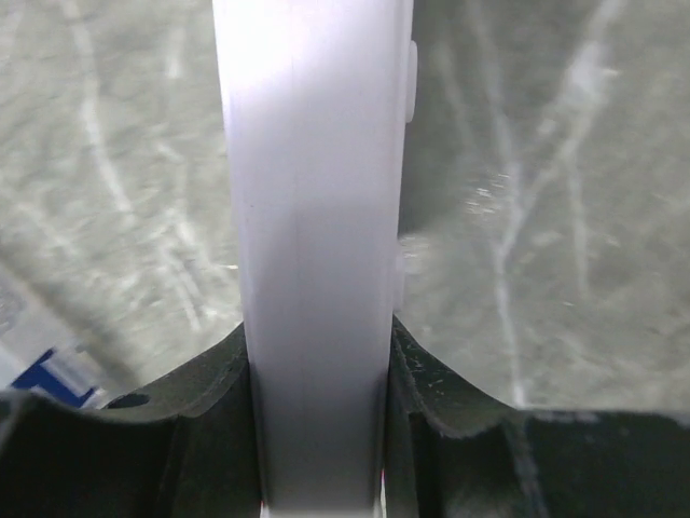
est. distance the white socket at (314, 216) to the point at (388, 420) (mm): 54
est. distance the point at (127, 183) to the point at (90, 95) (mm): 33
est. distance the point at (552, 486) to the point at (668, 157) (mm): 158
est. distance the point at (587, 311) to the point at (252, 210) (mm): 151
